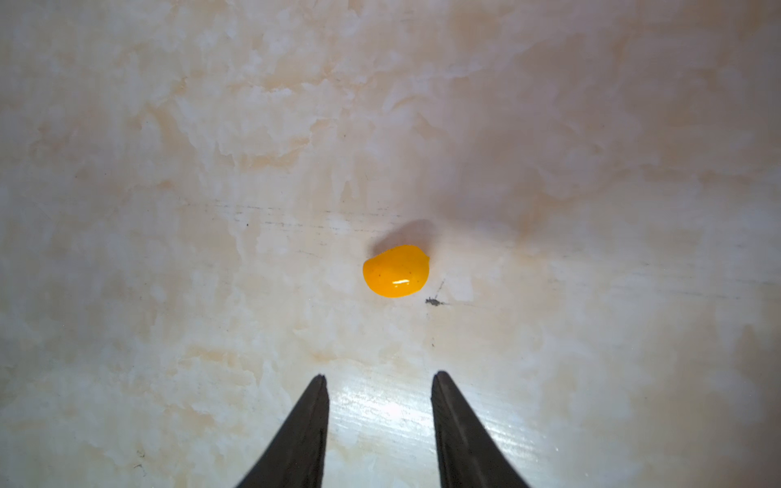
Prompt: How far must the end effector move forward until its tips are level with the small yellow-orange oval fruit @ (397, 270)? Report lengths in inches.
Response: It's 2.4 inches.

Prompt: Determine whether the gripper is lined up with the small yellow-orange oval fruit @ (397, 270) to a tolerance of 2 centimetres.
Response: yep

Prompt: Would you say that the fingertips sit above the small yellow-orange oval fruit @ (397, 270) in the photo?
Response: Nope.

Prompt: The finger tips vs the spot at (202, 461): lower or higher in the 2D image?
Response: In the 2D image, the finger tips appear higher than the spot at (202, 461).

